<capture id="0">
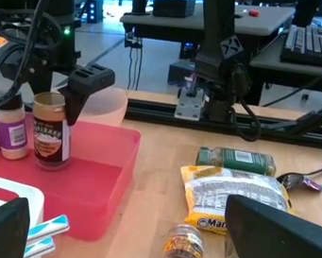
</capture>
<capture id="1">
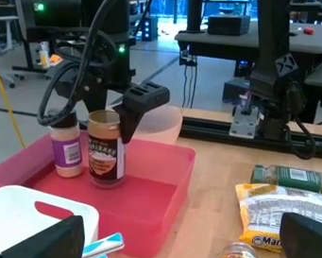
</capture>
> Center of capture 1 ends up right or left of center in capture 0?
left
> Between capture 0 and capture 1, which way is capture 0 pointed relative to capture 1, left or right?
right
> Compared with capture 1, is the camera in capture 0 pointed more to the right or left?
right
